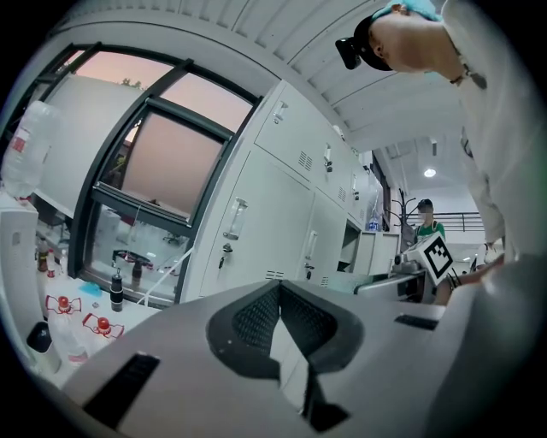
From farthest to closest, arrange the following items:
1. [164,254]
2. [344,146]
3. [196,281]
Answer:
1. [164,254]
2. [344,146]
3. [196,281]

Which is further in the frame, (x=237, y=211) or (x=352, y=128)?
(x=352, y=128)

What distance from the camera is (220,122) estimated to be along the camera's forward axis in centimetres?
99.7

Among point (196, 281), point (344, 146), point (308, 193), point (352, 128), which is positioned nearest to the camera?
point (196, 281)

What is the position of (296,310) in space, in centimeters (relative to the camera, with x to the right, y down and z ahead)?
(1.6, 6.8, 8.3)

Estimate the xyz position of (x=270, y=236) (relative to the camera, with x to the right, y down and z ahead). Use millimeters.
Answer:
(-11, 56, 382)

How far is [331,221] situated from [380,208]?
0.90 m

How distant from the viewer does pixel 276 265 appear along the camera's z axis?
392 mm

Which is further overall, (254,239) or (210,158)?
(210,158)

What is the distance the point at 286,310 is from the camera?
0.09 m

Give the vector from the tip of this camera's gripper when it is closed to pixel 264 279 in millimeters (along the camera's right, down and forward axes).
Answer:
(-37, 133, 258)

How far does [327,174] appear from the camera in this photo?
1.801 feet

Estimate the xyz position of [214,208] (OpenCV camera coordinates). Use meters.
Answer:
(-0.144, -0.024, 0.298)

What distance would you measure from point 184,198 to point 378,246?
1.38m

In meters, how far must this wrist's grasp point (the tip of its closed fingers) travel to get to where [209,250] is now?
0.24

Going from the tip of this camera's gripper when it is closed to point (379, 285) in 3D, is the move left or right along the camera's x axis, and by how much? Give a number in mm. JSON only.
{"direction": "right", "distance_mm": 138}

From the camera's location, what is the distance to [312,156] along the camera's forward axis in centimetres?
49.6

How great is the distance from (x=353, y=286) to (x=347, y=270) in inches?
30.02

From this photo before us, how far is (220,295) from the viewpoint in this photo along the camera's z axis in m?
0.08

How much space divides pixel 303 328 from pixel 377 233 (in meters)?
0.87

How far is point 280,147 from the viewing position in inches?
16.06

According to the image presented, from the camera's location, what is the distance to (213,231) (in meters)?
0.29

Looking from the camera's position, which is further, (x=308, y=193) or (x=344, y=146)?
(x=344, y=146)

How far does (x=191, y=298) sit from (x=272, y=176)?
407 mm

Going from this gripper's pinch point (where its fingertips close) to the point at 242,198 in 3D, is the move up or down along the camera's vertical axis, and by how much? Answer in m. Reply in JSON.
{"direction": "up", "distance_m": 0.104}

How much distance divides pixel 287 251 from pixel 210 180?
0.81 metres

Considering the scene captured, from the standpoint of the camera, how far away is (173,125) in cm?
77.3
